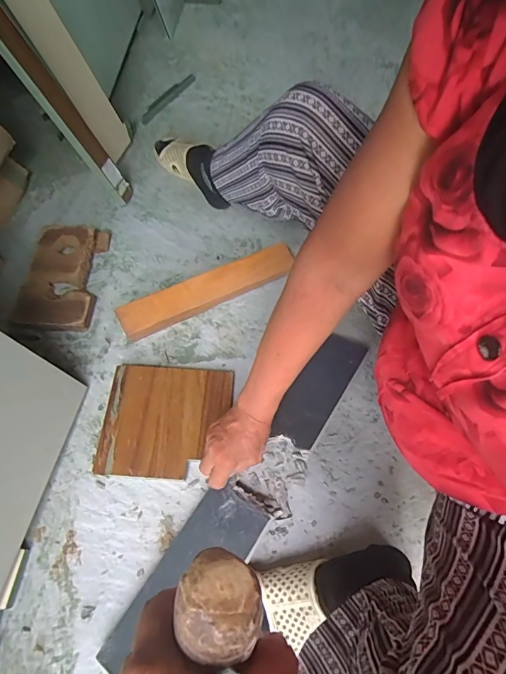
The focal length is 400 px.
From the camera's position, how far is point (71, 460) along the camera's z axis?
22.54 inches

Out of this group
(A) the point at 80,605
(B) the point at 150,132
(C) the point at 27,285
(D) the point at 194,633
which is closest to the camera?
(D) the point at 194,633

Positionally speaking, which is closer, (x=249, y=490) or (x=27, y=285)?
(x=249, y=490)

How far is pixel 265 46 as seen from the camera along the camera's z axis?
1216 millimetres

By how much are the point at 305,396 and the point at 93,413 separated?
325 mm

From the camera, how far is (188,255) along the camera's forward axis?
0.765 metres

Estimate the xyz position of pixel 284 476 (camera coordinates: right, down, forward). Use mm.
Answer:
(45, 202, 568)

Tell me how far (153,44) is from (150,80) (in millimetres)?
128

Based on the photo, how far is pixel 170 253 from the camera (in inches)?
30.41

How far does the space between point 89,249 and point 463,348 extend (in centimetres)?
70.2

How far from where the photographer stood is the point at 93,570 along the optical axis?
50.7 cm

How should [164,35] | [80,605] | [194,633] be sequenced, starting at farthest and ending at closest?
[164,35] → [80,605] → [194,633]

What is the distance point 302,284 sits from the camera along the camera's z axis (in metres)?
0.363

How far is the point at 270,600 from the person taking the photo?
0.460 meters

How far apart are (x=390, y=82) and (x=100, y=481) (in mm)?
1179

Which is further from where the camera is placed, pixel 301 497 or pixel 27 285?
pixel 27 285

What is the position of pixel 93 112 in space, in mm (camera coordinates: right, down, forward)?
(-326, -455, 832)

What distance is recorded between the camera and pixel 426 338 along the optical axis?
0.786ft

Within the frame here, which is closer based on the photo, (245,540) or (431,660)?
(431,660)

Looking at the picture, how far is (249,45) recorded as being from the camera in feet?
3.801

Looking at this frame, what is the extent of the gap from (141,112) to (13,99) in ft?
1.216

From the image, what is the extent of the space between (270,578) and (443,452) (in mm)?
299

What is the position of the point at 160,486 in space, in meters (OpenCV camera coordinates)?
(-0.132, 0.213, 0.558)
